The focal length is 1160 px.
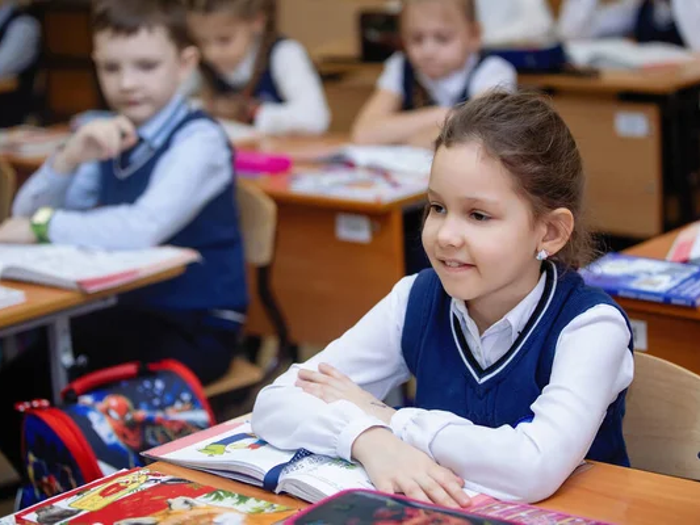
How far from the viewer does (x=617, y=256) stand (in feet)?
7.77

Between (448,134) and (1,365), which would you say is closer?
(448,134)

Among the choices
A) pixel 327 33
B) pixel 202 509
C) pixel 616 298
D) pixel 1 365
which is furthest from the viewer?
pixel 327 33

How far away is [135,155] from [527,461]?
5.66 ft

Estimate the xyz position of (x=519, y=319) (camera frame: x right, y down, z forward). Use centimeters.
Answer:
(23, 8, 159)

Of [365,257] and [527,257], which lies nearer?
[527,257]

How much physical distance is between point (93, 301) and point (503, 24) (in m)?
4.11

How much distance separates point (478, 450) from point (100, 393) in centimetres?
96

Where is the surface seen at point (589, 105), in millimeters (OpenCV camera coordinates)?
(942, -619, 4560)

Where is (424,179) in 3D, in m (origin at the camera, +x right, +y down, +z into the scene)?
(0.21, -0.23, 3.21)

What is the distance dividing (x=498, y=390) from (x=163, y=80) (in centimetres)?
157

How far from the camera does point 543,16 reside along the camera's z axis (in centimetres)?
589

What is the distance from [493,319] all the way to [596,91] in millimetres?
3101

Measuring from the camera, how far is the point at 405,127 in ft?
12.2

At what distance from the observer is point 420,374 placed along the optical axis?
168 cm

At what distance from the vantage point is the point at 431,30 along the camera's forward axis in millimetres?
3718

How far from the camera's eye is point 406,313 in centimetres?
171

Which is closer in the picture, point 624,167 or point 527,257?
point 527,257

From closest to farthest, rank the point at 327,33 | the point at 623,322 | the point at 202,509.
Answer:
the point at 202,509 < the point at 623,322 < the point at 327,33

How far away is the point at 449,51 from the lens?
3724 millimetres

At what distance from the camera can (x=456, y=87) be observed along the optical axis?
383cm

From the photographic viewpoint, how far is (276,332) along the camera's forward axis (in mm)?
3411

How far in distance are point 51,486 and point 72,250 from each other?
2.32ft
